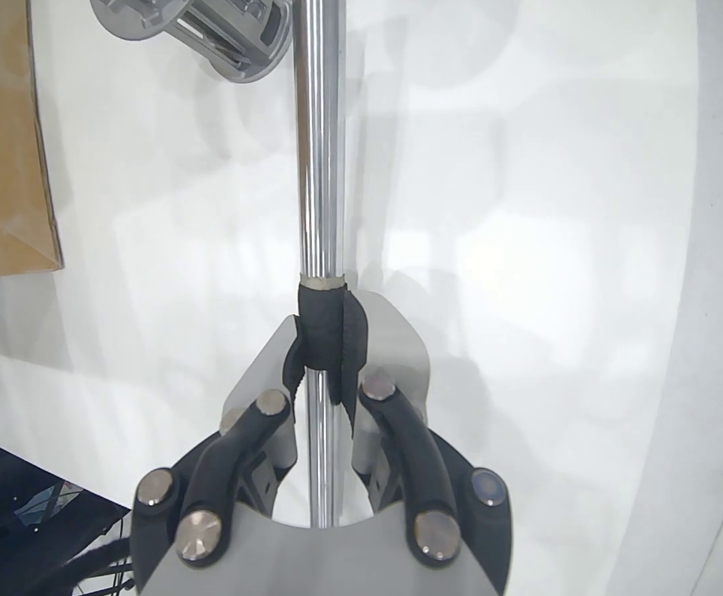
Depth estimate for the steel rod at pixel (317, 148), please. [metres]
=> 0.095
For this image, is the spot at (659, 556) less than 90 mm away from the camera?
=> No.
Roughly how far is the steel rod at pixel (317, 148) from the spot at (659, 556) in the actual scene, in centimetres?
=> 20.8
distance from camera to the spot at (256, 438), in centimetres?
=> 7.5
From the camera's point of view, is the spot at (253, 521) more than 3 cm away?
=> Yes.
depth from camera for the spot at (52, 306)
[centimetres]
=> 21.8
